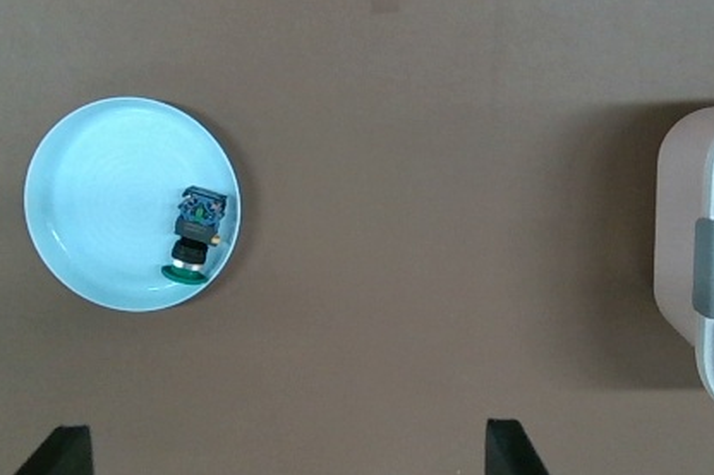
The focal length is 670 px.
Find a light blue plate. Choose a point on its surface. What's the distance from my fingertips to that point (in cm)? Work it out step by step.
Where the fingertips would meet: at (293, 433), depth ~ 16.4 cm
Light blue plate: at (110, 174), depth ~ 57.2 cm
Ahead = object depth - fingertip depth = 57.2 - 16.4 = 40.8 cm
Right of the fingertips ~ -18.3 cm
Down from the fingertips ~ -6.9 cm
Total distance = sqrt(ahead**2 + right**2 + down**2) = sqrt(40.8**2 + (-18.3)**2 + (-6.9)**2) = 45.2 cm
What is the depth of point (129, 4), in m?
0.55
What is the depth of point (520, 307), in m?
0.58
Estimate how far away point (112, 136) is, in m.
0.57
